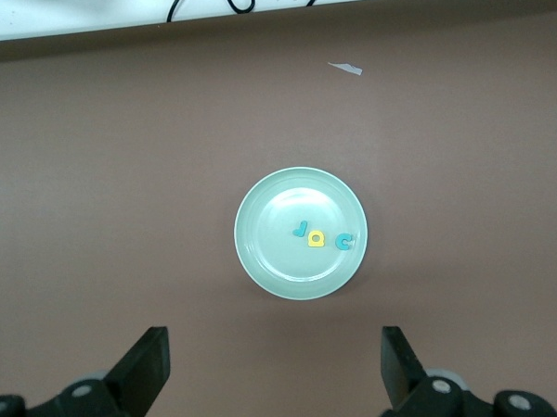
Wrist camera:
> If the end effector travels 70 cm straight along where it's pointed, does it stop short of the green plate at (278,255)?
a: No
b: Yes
a: No
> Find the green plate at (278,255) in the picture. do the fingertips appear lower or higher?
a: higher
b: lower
b: lower
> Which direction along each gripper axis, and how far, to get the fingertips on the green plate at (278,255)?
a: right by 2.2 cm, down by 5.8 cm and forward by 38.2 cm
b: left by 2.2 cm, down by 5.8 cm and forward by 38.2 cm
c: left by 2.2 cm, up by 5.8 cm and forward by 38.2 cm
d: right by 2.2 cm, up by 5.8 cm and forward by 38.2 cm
b: left by 2.2 cm, down by 5.8 cm and forward by 38.2 cm
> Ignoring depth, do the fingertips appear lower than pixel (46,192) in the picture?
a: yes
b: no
a: yes
